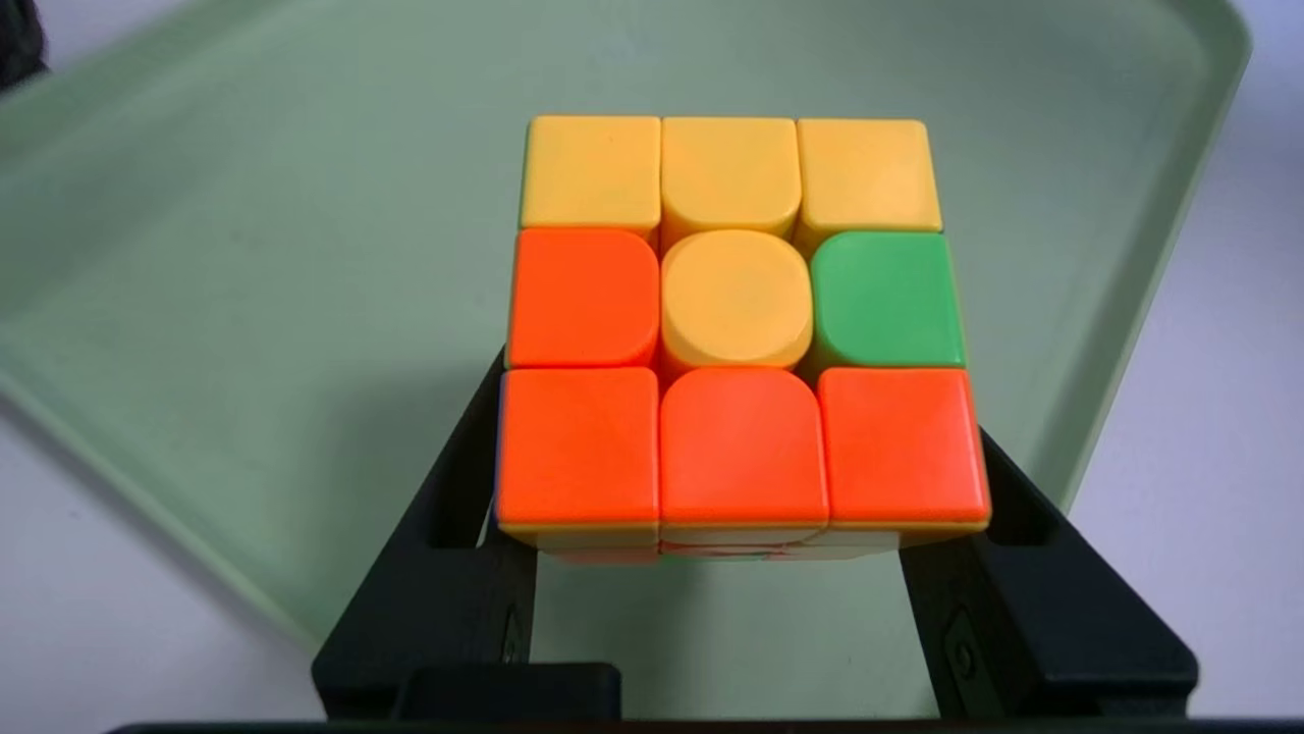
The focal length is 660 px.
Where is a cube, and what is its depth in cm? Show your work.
Pixel: (740, 305)
Edge pixels: (661, 302), (811, 296)
Span in pixels = sqrt((811 - 661)^2 + (302 - 296)^2) = 150 px
Actual span: about 2.0 cm
Distance from the camera = focal length * actual span / span in pixels = 660 * 2.0 / 150 = 8.8 cm
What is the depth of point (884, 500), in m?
0.078
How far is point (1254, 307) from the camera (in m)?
0.213
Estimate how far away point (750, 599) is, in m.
0.150
